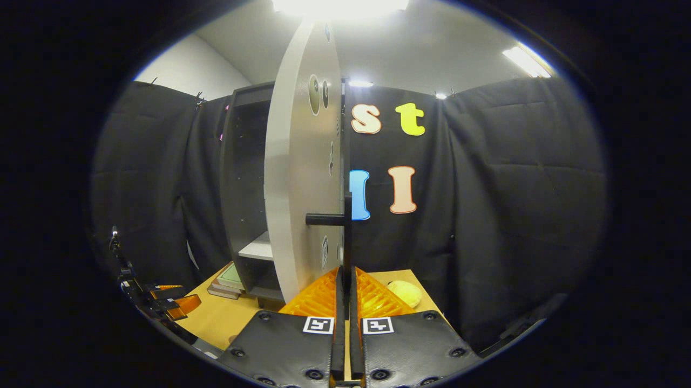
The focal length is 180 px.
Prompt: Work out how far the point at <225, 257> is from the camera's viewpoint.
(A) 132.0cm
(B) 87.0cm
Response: (B)

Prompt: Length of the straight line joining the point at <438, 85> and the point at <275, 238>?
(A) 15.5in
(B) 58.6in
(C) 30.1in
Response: (B)

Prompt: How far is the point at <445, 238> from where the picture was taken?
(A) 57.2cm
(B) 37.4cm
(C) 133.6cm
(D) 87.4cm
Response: (D)

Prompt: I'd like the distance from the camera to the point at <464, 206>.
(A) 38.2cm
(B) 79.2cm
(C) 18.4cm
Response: (B)

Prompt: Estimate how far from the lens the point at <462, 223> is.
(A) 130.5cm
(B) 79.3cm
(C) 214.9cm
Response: (B)

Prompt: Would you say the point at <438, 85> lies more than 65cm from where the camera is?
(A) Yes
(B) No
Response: (A)

